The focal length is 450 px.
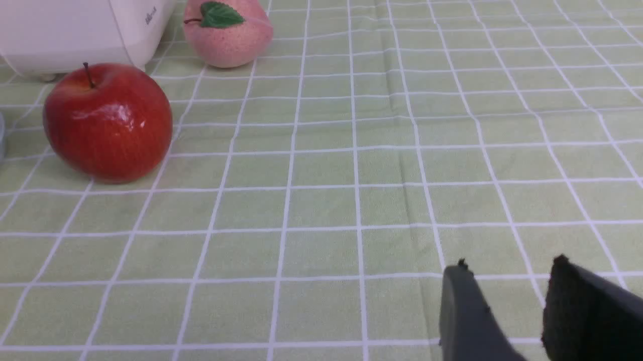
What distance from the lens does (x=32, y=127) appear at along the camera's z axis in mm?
381

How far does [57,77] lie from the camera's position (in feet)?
1.429

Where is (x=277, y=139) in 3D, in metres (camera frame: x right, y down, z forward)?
(-0.042, -0.039, 0.355)

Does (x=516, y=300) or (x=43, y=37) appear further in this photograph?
(x=43, y=37)

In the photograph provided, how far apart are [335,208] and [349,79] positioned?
165 millimetres

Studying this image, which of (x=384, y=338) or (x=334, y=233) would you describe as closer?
(x=384, y=338)

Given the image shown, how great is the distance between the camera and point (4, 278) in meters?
0.267

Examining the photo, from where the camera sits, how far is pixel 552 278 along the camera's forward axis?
0.105 metres

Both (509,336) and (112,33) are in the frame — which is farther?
(112,33)

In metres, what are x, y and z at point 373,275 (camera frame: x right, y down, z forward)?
(0.024, 0.049, 0.257)

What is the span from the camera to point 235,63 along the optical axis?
1.379 ft

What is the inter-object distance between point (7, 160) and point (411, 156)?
307 mm

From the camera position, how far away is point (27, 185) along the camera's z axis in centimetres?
32.6

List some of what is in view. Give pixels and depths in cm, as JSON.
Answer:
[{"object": "bread machine", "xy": [75, 30], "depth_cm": 38.1}]

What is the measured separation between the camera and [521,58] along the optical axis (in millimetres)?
426

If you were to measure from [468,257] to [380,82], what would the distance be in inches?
7.93

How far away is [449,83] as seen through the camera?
402mm

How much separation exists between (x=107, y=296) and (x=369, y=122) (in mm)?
220
